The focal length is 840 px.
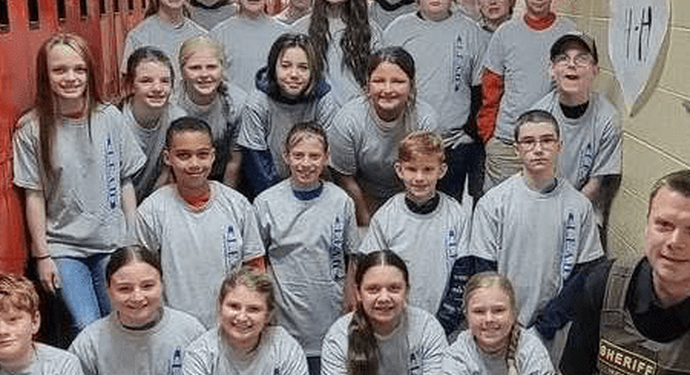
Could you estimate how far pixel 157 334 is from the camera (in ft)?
7.86

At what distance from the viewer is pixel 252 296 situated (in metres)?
2.29

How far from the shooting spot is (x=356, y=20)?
11.6 feet

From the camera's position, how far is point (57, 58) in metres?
2.68

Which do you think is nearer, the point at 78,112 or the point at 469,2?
the point at 78,112

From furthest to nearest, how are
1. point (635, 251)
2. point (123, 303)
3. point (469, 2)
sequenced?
point (469, 2)
point (635, 251)
point (123, 303)

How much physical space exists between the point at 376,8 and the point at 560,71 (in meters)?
1.33

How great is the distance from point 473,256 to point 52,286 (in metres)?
1.36

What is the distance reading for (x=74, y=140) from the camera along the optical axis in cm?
273

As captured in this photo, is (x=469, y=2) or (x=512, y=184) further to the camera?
(x=469, y=2)

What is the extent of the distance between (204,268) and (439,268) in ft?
2.49

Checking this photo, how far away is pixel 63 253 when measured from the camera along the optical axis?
276 centimetres

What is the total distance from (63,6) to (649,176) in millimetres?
2351

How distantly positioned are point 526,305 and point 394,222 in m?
0.50

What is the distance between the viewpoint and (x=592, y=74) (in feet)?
9.75

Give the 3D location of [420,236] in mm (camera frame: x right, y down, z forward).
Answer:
(246, 159, 2720)

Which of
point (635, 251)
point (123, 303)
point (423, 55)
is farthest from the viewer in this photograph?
point (423, 55)

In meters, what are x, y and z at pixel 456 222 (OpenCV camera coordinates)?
(0.36, 0.12, 2.74)

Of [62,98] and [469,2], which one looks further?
[469,2]

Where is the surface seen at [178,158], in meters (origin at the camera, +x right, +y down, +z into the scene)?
(-0.53, -0.09, 2.70)

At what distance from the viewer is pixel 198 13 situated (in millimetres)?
4348

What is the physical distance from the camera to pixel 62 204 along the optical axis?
108 inches

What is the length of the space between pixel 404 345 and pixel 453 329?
11.8 inches
